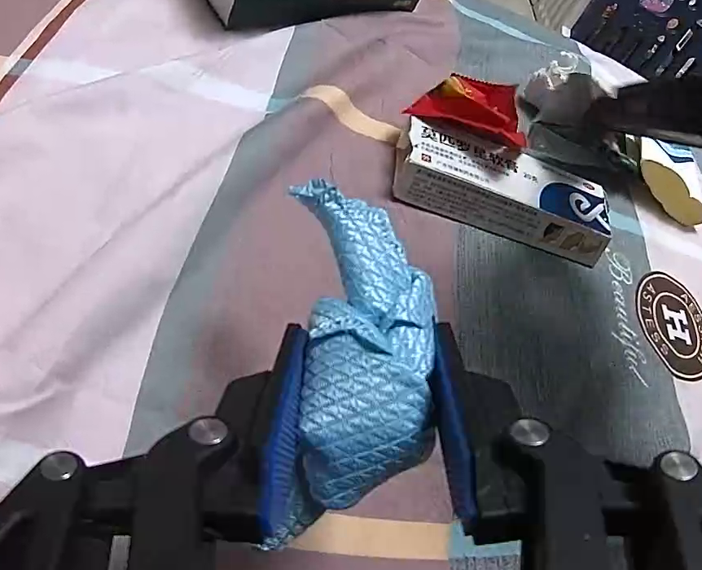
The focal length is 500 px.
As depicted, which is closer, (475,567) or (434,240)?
(475,567)

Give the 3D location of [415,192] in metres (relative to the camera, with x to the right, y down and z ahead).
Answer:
(0.032, -0.046, 0.244)

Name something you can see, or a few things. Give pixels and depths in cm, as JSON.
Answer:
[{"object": "blue cloth", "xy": [366, 343], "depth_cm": 10.8}]

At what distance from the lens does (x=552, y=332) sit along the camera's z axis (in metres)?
0.239

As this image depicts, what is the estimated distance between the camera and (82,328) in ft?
0.502

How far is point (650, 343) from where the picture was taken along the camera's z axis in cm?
25.9

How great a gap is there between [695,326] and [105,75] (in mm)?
395

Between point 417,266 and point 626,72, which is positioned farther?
point 626,72

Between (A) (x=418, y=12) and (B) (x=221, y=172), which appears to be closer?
(B) (x=221, y=172)

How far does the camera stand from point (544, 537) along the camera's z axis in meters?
0.057

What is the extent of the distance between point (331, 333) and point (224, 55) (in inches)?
8.00

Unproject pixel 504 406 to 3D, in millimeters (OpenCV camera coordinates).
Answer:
(29, 24, 90)

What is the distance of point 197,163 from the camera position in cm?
21.3

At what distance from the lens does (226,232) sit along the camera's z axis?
0.203 m

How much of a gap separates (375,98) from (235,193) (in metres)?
0.117

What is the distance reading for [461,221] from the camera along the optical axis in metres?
0.254

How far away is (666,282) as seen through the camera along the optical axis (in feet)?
0.959

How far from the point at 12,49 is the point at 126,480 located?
25.8 cm
